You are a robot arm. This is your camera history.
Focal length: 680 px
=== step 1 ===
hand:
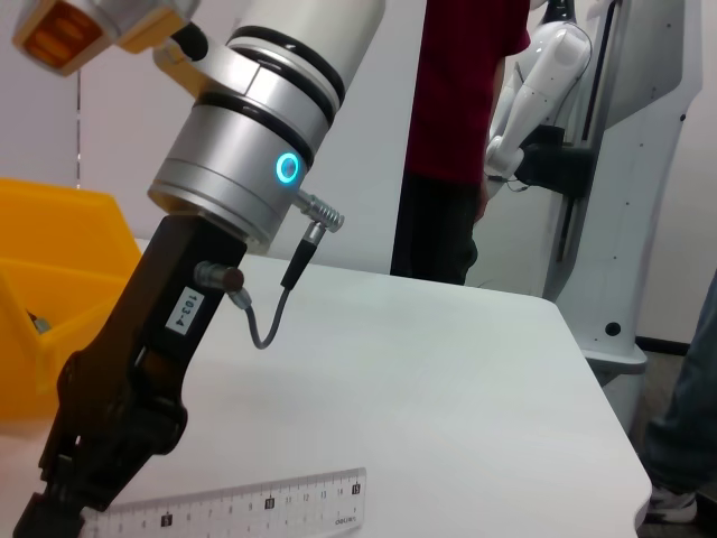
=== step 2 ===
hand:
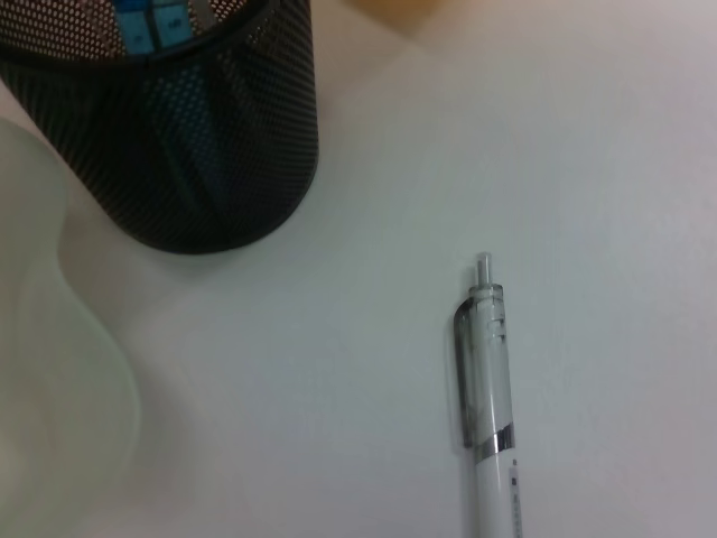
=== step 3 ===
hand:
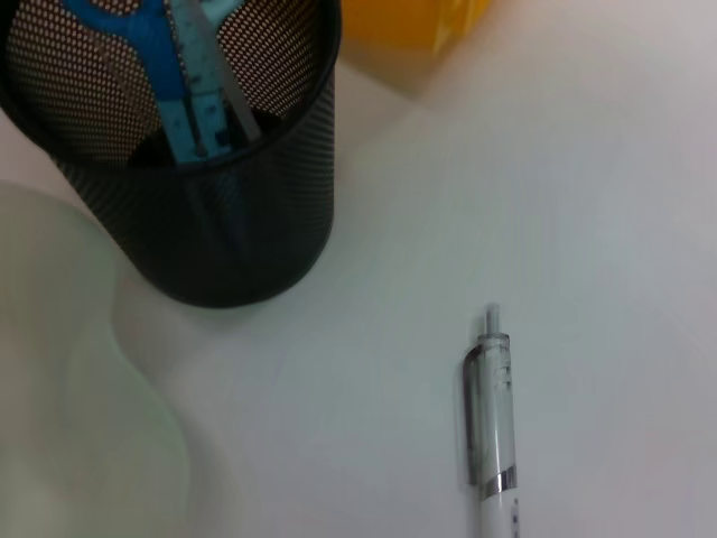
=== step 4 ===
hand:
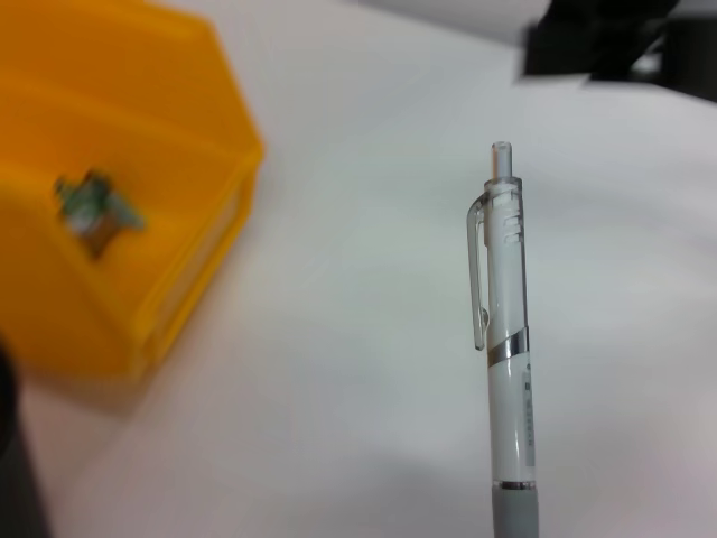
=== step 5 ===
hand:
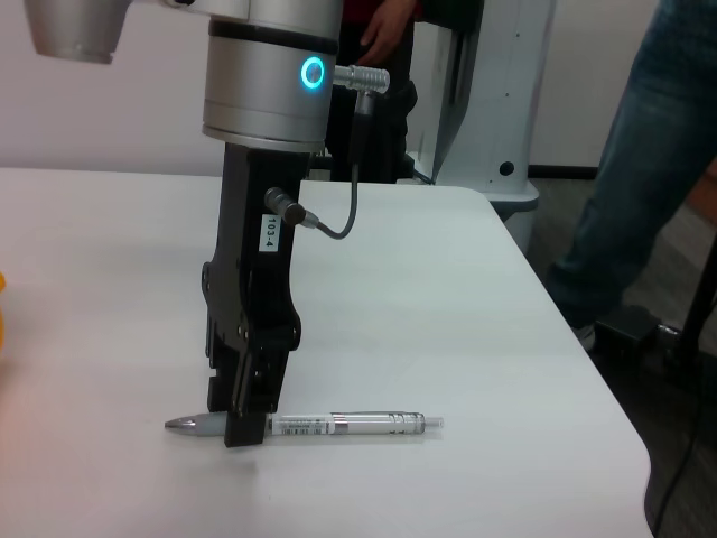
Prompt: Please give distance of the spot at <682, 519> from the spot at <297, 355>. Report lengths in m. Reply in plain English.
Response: ~1.19 m

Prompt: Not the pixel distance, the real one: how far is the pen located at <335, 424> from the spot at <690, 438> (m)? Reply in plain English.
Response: Just about 1.42 m.

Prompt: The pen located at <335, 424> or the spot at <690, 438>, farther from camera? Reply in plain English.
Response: The spot at <690, 438> is the more distant one.

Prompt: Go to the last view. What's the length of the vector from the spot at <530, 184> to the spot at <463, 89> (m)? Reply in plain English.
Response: Just about 0.41 m.

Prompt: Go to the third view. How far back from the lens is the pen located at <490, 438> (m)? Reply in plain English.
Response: Roughly 0.22 m.

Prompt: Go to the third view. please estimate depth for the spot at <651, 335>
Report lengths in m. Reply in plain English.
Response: The depth is 0.25 m.

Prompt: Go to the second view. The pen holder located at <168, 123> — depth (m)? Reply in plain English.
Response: About 0.16 m from the camera.

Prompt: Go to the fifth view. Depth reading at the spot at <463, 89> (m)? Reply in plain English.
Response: Depth: 1.93 m.

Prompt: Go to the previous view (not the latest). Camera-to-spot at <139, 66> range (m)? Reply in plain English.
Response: Estimated at 0.34 m.

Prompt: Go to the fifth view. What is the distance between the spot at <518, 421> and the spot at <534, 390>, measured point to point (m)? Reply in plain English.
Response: 0.03 m

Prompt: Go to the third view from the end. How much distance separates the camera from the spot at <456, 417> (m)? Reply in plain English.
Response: 0.23 m or so.

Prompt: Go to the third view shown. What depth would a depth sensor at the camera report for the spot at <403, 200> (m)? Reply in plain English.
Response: It's roughly 0.26 m from the lens.

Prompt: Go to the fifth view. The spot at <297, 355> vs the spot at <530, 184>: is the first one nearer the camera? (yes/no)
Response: yes

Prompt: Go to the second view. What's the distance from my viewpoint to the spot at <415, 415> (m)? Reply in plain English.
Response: Approximately 0.21 m.

